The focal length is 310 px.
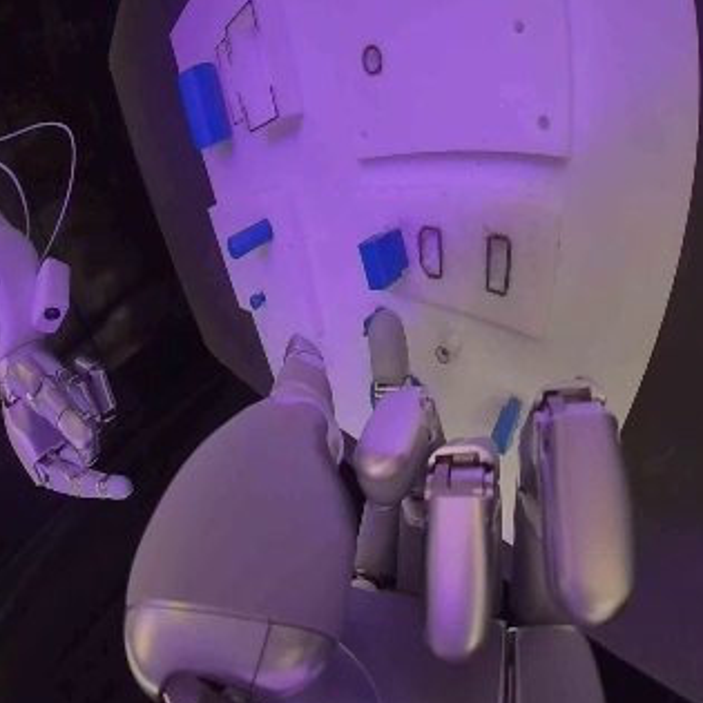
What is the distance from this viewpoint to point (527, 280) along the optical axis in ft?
0.423

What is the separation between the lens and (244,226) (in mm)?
276

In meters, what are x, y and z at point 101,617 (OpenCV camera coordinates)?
(-0.617, 0.487, 0.454)

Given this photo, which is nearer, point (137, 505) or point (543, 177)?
point (543, 177)

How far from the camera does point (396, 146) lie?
0.146 meters

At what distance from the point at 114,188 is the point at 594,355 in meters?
1.213

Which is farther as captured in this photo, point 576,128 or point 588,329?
point 588,329

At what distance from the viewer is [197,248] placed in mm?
431

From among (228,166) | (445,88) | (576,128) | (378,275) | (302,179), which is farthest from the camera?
(228,166)

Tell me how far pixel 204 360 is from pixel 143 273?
36.3 centimetres

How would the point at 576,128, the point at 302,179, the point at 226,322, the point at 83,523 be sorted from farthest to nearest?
the point at 83,523, the point at 226,322, the point at 302,179, the point at 576,128

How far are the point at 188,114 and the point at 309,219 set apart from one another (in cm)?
14.0

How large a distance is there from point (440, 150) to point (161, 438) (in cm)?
105.0

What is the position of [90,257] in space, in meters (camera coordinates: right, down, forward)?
(-0.817, -0.274, 0.739)

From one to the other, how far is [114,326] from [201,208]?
78.7cm

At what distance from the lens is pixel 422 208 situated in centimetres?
15.4

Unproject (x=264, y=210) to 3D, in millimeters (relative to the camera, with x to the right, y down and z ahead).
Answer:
(-73, -98, 247)

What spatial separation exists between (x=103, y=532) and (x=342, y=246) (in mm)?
928

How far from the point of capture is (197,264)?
463mm

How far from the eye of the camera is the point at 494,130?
0.111 metres

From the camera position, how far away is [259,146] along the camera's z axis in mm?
230

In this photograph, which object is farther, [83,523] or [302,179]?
[83,523]

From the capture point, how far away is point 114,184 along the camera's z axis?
78.8cm
